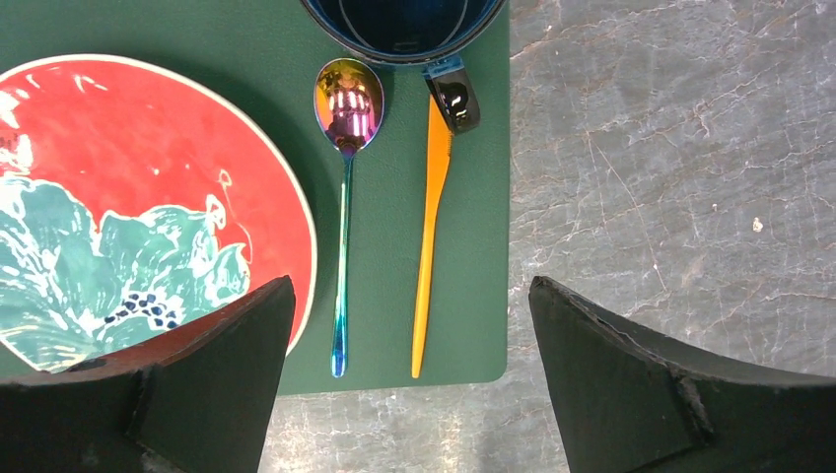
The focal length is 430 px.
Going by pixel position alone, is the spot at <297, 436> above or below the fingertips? below
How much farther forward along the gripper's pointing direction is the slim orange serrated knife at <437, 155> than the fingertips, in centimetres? 12.3
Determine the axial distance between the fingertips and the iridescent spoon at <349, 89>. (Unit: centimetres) 12.0
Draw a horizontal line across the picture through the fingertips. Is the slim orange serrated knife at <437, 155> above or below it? above
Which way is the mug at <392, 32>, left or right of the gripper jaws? left
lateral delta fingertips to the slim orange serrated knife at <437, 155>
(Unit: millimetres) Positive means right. 15
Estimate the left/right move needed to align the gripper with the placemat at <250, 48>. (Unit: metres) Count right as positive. -0.094
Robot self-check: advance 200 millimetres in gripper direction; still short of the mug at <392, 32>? no
